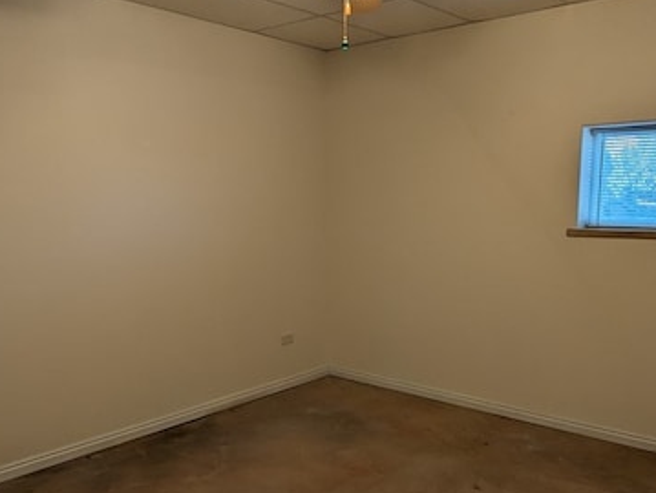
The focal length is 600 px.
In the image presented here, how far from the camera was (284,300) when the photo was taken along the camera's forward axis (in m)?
4.65

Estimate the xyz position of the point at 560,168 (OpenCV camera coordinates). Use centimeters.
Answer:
(143, -47, 368)

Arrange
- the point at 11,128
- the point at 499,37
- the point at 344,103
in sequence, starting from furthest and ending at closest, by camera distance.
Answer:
the point at 344,103
the point at 499,37
the point at 11,128

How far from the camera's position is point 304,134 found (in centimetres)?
474

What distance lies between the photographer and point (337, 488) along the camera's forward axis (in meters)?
2.99

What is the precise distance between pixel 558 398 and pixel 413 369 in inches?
43.9

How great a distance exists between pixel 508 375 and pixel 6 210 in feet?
10.3

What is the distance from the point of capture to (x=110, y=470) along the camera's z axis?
3.27 meters

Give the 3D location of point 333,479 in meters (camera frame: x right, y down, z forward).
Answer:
(0.03, 1.24, 3.10)

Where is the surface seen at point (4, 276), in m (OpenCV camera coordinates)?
(-1.66, 0.17, 3.17)

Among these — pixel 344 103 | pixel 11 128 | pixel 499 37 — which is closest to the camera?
pixel 11 128

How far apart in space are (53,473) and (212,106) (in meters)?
2.43

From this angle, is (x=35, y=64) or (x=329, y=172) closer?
(x=35, y=64)

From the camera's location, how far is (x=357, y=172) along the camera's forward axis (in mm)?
4710

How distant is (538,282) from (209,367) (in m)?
2.28

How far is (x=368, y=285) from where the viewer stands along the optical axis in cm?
471

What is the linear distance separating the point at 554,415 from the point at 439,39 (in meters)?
2.61

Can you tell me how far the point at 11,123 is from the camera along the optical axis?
318cm

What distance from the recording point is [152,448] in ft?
11.7

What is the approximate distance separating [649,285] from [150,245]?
2.98 m

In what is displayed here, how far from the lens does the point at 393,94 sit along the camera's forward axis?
4.44m

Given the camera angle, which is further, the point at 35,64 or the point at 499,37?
the point at 499,37

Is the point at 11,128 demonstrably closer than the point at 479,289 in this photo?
Yes
